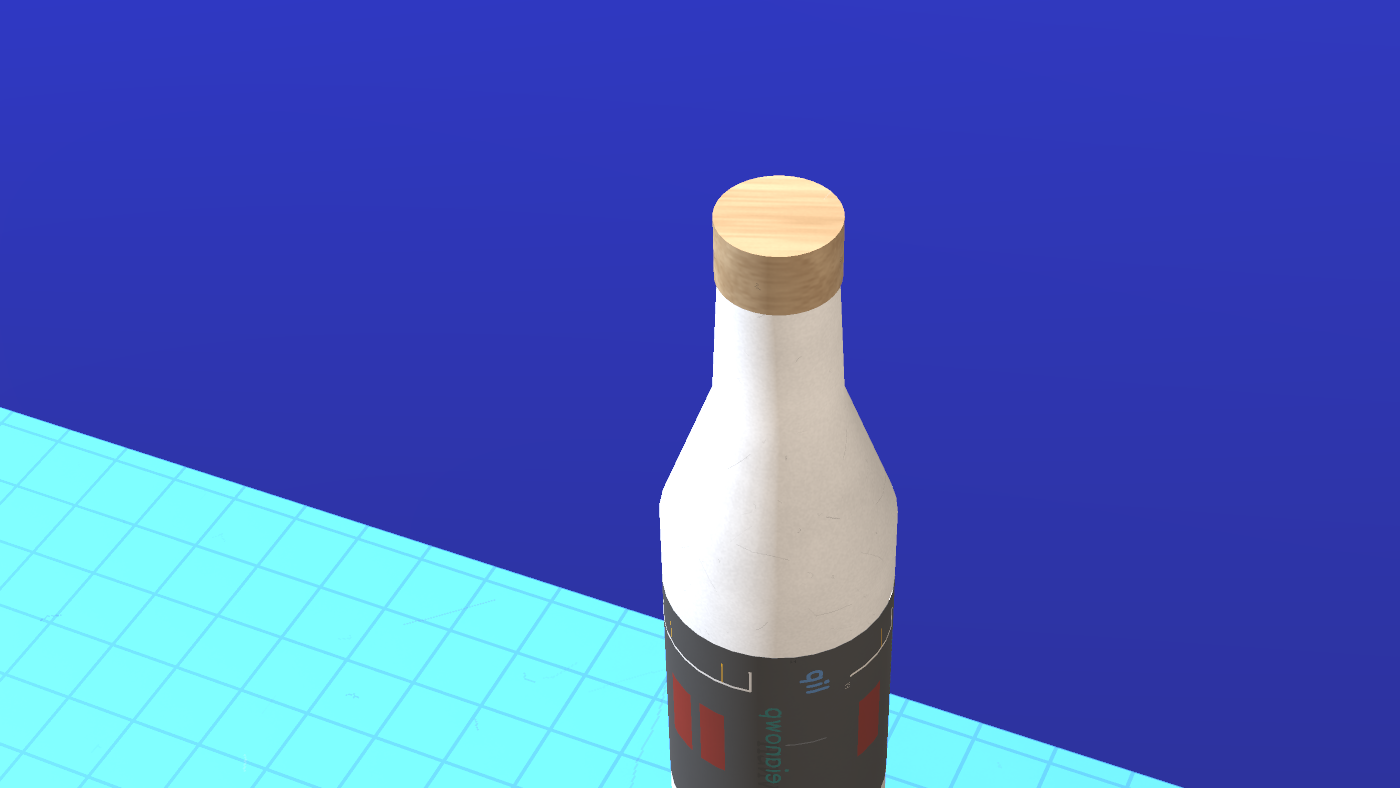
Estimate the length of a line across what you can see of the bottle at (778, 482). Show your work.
Physical span ≈ 5.5 cm
Opposite edges: (666, 482), (890, 482)
Span in pixels = 890 - 666 = 224 px
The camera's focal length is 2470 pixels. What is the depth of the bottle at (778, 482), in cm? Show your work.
Distance = focal length × physical span / span in pixels = 2470 × 5.5 / 224 = 60.6 cm
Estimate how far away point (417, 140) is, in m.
1.195
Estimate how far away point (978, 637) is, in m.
1.250
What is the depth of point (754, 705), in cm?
62.7
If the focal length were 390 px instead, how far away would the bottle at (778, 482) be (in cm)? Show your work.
Distance = focal length × physical span / span in pixels = 390 × 5.5 / 224 = 9.6 cm
